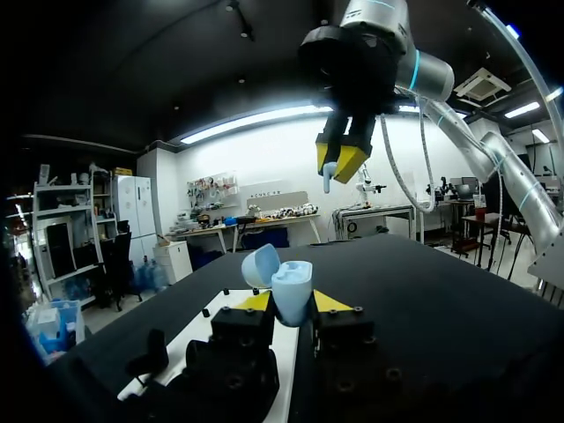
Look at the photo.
Which is nearer in depth, the surface at (307,182) or the surface at (166,275)? -> The surface at (166,275) is closer.
The surface at (147,203) is how far from the camera? Round it. -> The camera is 2.6 meters from the surface at (147,203).
Tell me the distance between the camera and the surface at (186,287). Round it. -> 0.4 meters from the camera.
How much distance separates the camera from the surface at (282,157)? Round it. -> Depth: 3.1 meters.
how far away is the surface at (293,99) from the camera in this shot
Round it. -> Looks like 2.7 meters.
Work out how far the surface at (166,275) is from the surface at (307,182). Round it. -> That's roughly 2.7 meters.
distance from the surface at (293,99) to the surface at (282,157)? Round it. -> Roughly 1.1 meters.
Between the surface at (186,287) and the surface at (147,203), what's the distance? Round it. -> About 3.3 meters, straight-line.
